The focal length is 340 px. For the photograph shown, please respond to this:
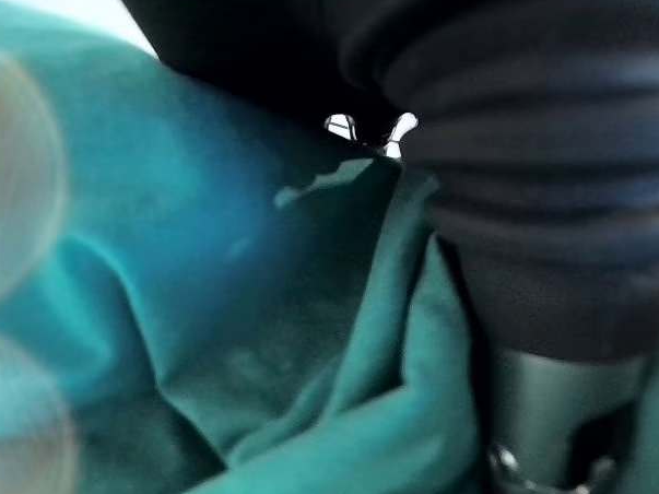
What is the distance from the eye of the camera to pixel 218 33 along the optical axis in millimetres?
81

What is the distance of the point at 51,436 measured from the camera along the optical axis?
0.089 m

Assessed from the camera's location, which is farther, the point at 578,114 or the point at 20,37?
the point at 20,37

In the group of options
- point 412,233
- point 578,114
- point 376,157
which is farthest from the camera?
point 376,157

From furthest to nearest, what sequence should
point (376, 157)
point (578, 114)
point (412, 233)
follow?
point (376, 157) > point (412, 233) > point (578, 114)

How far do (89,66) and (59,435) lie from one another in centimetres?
10.0

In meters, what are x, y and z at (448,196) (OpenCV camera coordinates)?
(0.021, -0.009, 0.061)

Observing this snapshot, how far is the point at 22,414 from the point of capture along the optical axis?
0.296ft

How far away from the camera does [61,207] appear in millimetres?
97

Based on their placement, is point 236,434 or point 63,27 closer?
point 236,434

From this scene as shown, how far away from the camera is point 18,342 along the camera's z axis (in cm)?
9.4

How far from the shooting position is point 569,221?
0.153 ft

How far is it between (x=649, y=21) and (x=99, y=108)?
0.382 ft

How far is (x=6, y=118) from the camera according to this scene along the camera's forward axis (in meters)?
0.099

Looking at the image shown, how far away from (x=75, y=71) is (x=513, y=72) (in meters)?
0.112

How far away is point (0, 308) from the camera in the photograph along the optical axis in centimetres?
9.5

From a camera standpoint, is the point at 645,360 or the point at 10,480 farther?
the point at 10,480

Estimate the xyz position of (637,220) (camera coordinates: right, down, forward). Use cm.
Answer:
(4.1, -0.4, 4.4)

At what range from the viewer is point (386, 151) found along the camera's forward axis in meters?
0.104

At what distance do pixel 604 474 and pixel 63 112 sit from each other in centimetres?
15.0

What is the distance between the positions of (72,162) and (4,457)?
0.080 meters

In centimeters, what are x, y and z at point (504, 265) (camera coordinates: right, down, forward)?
(2.8, 0.3, 5.4)
